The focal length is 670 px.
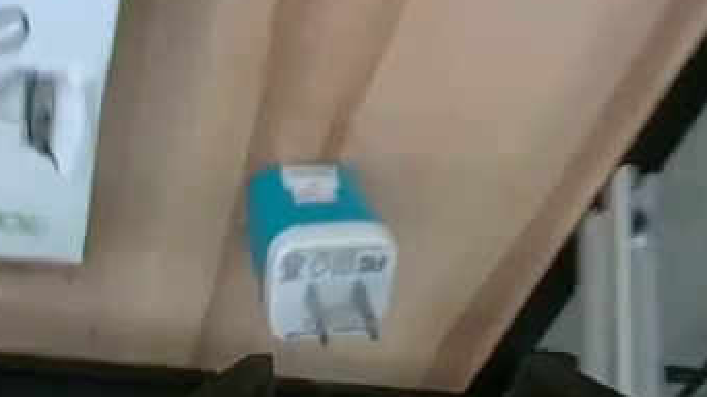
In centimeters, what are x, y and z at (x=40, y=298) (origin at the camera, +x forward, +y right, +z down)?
(18.8, -9.0, 2.9)

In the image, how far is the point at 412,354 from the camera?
252 millimetres

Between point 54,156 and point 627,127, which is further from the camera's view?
point 627,127

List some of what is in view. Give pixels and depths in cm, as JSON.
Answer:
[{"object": "little teal-and-white plug", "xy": [323, 276], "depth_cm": 16.8}]

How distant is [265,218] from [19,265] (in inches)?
2.77

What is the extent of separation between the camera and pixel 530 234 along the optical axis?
23.7 cm

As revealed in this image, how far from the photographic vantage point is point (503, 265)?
0.24 m

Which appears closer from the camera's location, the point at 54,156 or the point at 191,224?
the point at 54,156

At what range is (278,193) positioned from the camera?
17.8 centimetres

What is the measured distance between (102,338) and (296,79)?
3.92 inches

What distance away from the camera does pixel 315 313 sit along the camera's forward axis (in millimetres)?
173

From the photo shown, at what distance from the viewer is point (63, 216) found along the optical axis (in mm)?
163

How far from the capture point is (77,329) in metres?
0.20

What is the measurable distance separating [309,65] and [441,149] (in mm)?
51

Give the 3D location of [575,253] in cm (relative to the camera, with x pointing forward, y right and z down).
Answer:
(24.1, 7.9, 2.0)

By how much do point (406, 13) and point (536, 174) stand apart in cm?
7.5

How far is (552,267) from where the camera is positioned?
0.25 m
